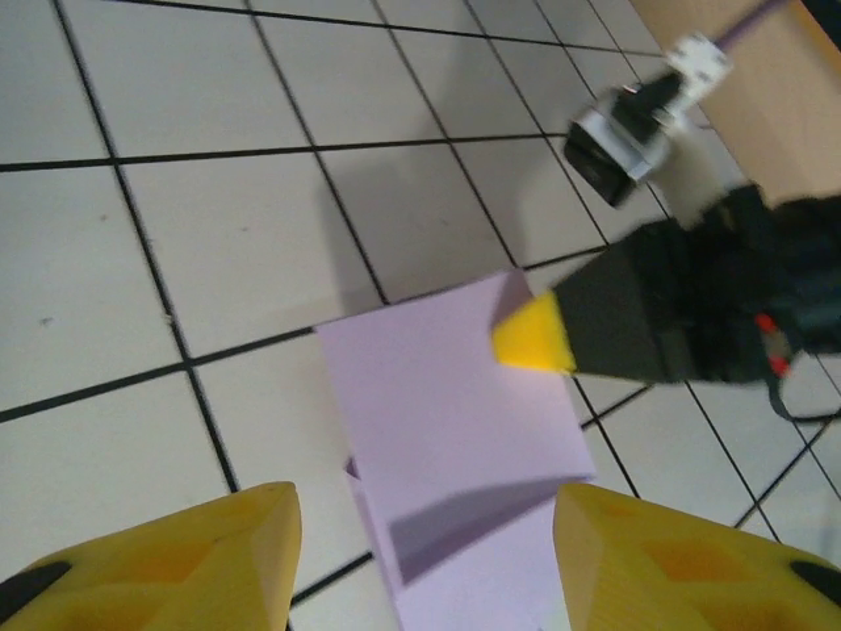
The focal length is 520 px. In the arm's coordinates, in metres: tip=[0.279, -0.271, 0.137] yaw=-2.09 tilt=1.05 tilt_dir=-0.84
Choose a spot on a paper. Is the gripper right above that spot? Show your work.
Paper: pixel (465, 441)
Where the gripper would land: (256, 556)
Error right in the image ≈ 0.072 m
Error up in the image ≈ 0.045 m
Image right, in the arm's axes = (cos(yaw), sin(yaw)) = (cos(-2.09), sin(-2.09)) = (-0.496, -0.868)
Image up, in the arm's axes = (-sin(yaw), cos(yaw)) = (0.868, -0.496)
Move = error right × image right + error up × image up = 0.072 × (-0.496, -0.868) + 0.045 × (0.868, -0.496) = (0.003, -0.085) m
Goal = tip + move = (0.279, -0.271) + (0.003, -0.085) = (0.282, -0.356) m
Length of the move = √(0.003² + (-0.085)²) = 0.085 m
Lined up (within 0.02 m)? 0.085 ≥ 0.02, so no
